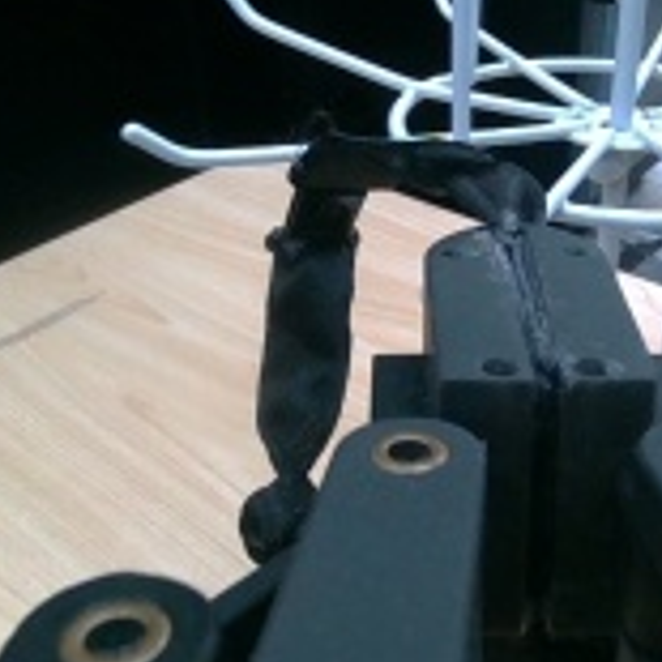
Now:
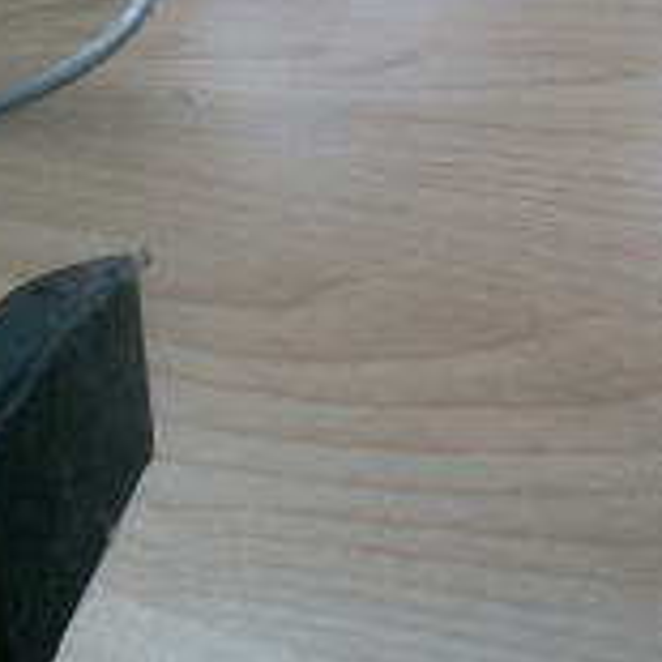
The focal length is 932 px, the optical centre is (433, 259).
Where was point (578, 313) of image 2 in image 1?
out of view
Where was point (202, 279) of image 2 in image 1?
out of view
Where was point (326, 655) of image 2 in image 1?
out of view
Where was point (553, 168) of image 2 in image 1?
out of view
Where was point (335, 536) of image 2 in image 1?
out of view
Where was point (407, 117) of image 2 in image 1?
out of view
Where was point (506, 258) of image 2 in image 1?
out of view
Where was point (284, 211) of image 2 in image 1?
out of view
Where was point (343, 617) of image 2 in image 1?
out of view
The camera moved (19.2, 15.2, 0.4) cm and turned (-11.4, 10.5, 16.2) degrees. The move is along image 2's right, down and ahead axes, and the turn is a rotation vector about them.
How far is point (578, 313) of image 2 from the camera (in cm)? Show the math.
Match in image 1: out of view, so can't triangulate
Depth ≈ 20.6 cm
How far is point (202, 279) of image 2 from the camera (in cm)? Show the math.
Match in image 1: out of view, so can't triangulate
Depth ≈ 22.6 cm
